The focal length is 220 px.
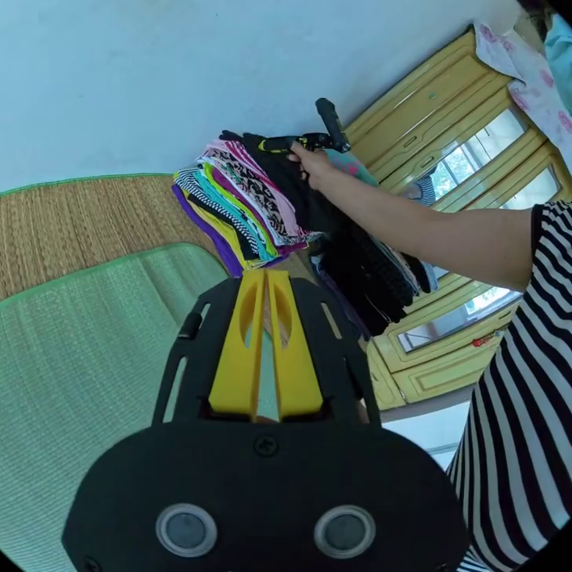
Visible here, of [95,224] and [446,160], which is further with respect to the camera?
[446,160]

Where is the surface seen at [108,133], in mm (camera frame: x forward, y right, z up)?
(324, -406, 354)

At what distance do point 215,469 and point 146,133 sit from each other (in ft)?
2.169

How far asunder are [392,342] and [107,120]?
1.703m

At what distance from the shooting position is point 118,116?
0.307 meters

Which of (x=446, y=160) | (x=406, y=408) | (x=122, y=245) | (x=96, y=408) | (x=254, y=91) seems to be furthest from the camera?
(x=406, y=408)

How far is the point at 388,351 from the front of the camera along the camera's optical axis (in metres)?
1.388

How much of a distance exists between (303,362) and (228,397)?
0.028 m

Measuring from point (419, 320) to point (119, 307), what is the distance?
4.796ft

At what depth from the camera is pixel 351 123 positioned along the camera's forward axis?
103.2cm

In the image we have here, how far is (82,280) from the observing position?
310 mm

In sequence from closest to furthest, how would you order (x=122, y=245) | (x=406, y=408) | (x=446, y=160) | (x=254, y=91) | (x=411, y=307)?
(x=122, y=245)
(x=254, y=91)
(x=446, y=160)
(x=411, y=307)
(x=406, y=408)

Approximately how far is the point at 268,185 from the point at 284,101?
0.430 metres

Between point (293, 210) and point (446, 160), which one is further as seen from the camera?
point (446, 160)

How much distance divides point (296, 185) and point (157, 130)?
1.311 feet

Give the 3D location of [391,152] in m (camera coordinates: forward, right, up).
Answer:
(0.964, 0.572, 0.692)

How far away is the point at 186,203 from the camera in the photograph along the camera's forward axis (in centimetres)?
56.7

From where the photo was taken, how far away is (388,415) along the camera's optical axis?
1.526 metres

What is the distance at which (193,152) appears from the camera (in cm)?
58.7

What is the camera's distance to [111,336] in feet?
1.053

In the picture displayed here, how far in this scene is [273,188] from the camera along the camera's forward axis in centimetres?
49.0

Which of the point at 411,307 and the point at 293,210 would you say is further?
the point at 411,307

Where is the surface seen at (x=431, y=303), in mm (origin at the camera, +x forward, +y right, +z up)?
(1157, 872, -111)
